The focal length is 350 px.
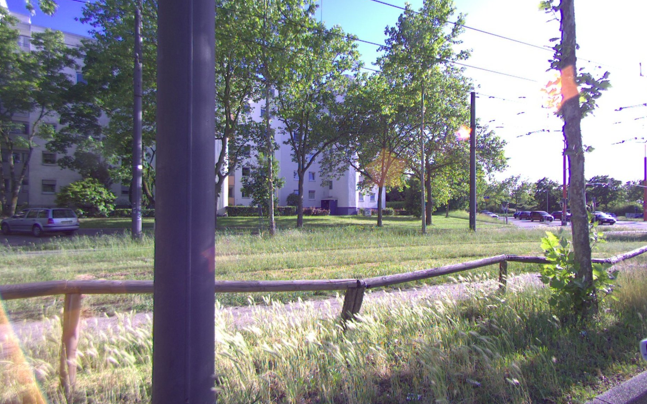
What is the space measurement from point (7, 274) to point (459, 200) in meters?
70.9

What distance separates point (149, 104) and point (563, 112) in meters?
4.73

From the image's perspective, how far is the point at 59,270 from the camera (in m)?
6.78

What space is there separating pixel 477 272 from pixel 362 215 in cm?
3677

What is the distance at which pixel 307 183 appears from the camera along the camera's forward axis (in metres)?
52.7

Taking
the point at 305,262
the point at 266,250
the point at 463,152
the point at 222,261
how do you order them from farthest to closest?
the point at 463,152 → the point at 266,250 → the point at 305,262 → the point at 222,261

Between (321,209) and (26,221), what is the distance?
33.9m

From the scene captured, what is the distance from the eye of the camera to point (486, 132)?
106 feet

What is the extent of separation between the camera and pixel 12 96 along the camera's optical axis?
2418 cm

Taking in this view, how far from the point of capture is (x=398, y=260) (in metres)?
8.90

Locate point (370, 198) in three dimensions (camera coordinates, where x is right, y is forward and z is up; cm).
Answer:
(824, 6026, 56)

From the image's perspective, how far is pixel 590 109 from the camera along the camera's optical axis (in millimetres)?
4384

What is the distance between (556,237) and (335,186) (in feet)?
160

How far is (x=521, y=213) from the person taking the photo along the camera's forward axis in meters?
72.2

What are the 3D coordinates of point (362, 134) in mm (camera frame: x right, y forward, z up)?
(3011, 26673, 4965)

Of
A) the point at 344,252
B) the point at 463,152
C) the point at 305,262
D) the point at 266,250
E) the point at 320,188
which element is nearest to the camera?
the point at 305,262

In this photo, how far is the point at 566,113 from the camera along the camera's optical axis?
14.3 feet

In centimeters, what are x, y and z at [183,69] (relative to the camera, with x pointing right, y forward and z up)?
(-75, 184, 68)

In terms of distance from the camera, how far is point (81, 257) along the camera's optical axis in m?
8.82

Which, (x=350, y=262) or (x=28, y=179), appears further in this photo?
(x=28, y=179)

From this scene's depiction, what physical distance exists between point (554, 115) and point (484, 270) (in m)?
4.07

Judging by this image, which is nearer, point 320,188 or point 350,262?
point 350,262

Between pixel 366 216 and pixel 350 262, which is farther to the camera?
pixel 366 216
